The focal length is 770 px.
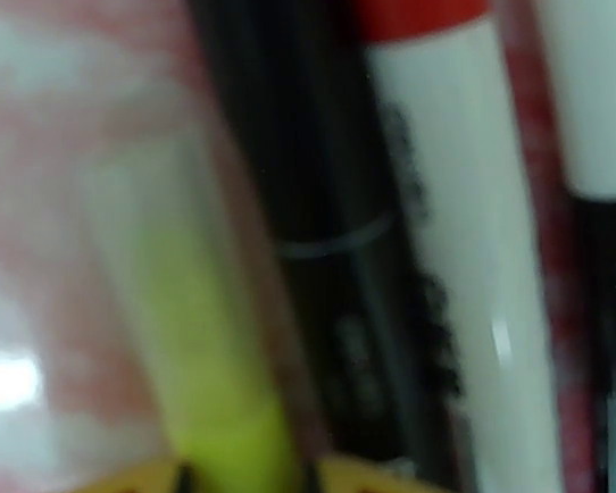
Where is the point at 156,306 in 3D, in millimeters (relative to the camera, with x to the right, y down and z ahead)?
(-17, 7, 87)

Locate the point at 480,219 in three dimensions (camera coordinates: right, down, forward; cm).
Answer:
(1.9, -0.3, 8.4)

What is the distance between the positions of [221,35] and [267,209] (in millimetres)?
20

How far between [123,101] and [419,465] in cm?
5.9

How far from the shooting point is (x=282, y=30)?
75 mm

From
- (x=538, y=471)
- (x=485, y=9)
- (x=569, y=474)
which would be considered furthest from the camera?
(x=569, y=474)

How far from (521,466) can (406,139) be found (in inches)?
1.94

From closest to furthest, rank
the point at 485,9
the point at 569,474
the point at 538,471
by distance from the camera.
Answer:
the point at 485,9 < the point at 538,471 < the point at 569,474

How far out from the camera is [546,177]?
99mm

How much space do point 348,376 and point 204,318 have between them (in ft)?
0.060

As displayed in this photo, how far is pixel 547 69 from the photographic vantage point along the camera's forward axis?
0.088 m

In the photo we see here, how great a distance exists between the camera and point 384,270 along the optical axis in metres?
0.085

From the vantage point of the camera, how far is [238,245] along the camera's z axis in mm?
95

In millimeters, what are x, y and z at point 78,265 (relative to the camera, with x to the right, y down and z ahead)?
(-29, 3, 94)

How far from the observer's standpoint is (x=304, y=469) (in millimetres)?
92

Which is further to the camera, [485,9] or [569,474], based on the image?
[569,474]

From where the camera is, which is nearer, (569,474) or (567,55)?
(567,55)

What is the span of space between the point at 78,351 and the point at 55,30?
43mm

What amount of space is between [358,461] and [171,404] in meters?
0.024

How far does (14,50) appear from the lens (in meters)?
0.083

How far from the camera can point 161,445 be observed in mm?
106

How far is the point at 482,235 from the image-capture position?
0.085 meters

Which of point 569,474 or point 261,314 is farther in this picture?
point 569,474
